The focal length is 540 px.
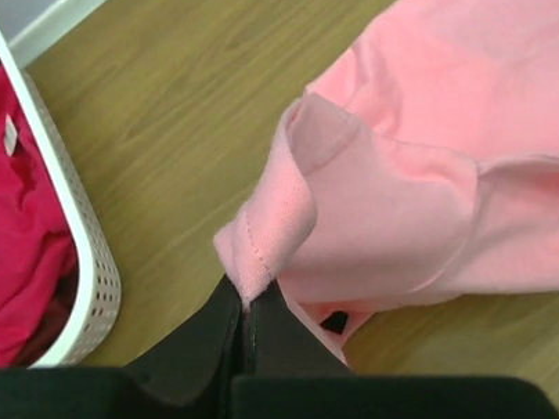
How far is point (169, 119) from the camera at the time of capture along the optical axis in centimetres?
47.6

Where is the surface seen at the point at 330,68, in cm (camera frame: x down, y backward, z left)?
(-11.3, -43.5, -4.0)

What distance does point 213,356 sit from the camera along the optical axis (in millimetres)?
84

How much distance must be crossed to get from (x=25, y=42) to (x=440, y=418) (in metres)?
0.621

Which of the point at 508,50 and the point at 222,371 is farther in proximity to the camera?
the point at 508,50

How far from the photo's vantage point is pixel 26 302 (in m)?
0.402

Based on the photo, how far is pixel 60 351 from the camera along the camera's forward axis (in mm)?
347

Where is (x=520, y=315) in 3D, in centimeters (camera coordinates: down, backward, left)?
(7.2, -36.7, -16.4)

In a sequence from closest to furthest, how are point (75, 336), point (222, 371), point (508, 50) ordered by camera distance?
point (222, 371) → point (75, 336) → point (508, 50)

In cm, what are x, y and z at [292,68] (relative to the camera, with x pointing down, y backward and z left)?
(-12.0, -46.2, -1.1)

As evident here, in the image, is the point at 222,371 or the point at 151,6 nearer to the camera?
the point at 222,371

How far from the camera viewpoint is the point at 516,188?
1.040ft

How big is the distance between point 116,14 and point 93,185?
0.177 metres

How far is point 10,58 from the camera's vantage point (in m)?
0.424

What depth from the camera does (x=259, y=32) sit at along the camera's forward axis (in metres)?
0.480

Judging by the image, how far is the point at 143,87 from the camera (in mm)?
493

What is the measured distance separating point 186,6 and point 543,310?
0.398 metres

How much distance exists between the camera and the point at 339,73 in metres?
0.425

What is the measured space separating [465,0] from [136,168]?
302 millimetres

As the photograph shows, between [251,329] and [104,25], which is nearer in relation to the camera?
[251,329]

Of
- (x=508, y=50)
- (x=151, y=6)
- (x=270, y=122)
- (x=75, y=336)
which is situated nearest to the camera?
(x=75, y=336)

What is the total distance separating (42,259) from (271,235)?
321mm

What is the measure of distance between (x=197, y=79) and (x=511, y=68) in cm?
25.8
